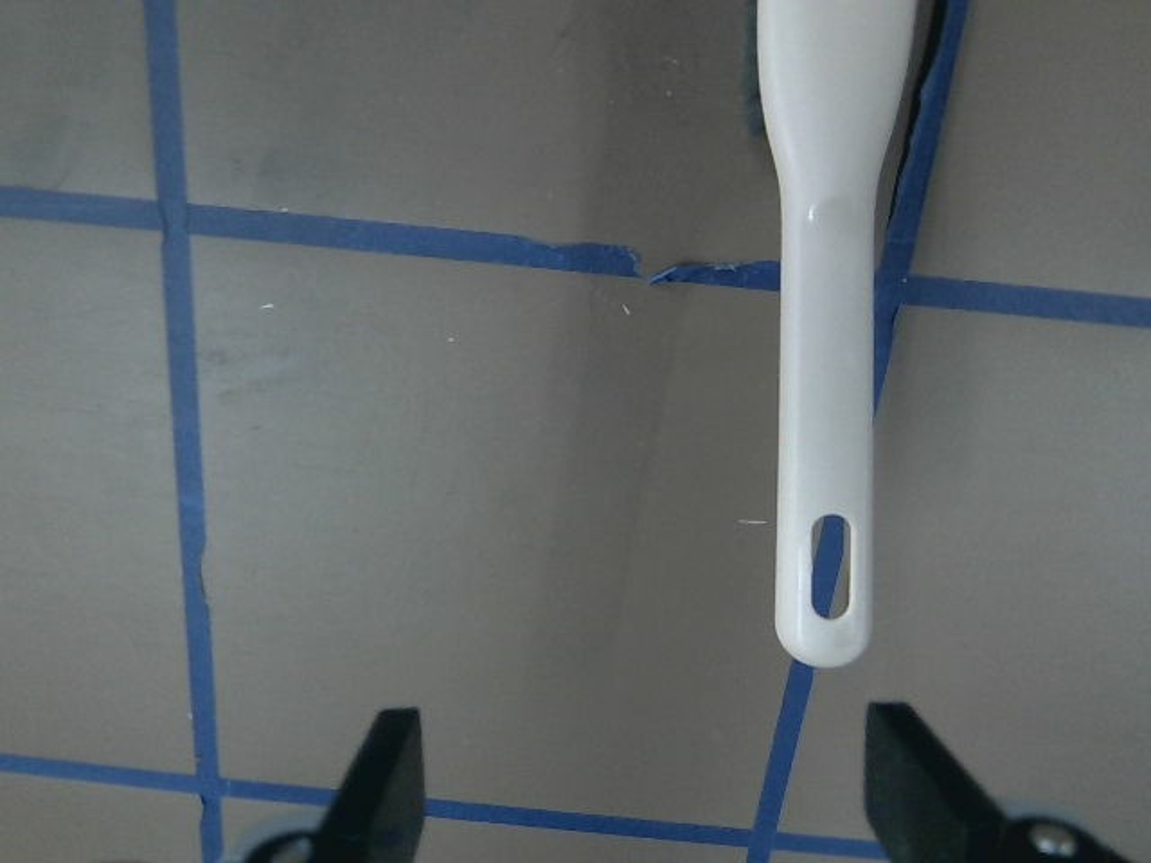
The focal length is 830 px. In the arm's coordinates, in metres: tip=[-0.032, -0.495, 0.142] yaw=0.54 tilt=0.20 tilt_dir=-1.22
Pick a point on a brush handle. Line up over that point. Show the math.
Brush handle: at (833, 54)
Where the gripper would land: (627, 477)
Offset right in the picture ≈ 0.049 m
Offset up in the picture ≈ 0.132 m
Picture right, in the arm's axes = (cos(yaw), sin(yaw)) = (cos(0.54), sin(0.54)) = (0.858, 0.514)
Picture up, in the arm's axes = (-sin(yaw), cos(yaw)) = (-0.514, 0.858)
Move = offset right × picture right + offset up × picture up = 0.049 × (0.858, 0.514) + 0.132 × (-0.514, 0.858) = (-0.026, 0.138) m
New position = tip + move = (-0.032, -0.495) + (-0.026, 0.138) = (-0.058, -0.357) m
Distance to move = √((-0.026)² + 0.138²) = 0.140 m
Lined up to begin with (within 0.02 m)? 0.140 ≥ 0.02, so no
